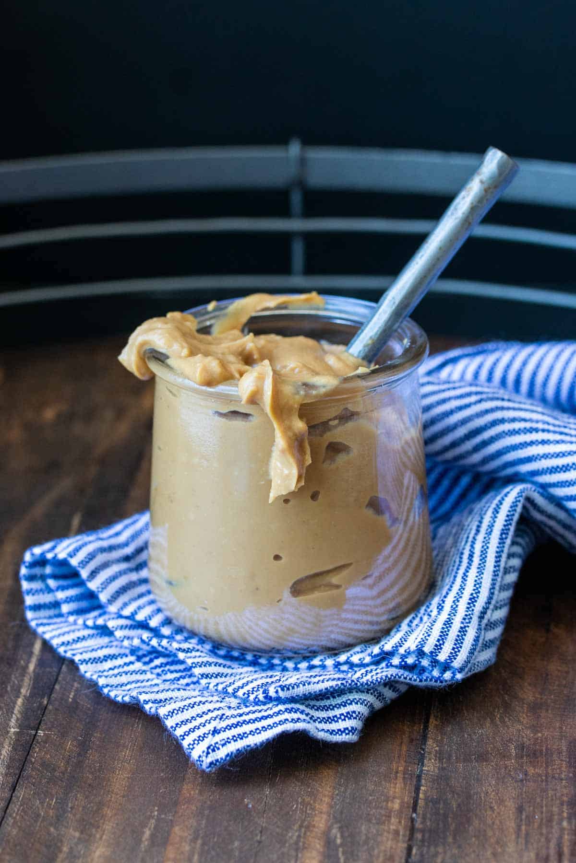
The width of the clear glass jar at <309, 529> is 0.082 m.
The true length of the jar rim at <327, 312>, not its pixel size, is 0.079 m.
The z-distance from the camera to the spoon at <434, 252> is 0.415 m.
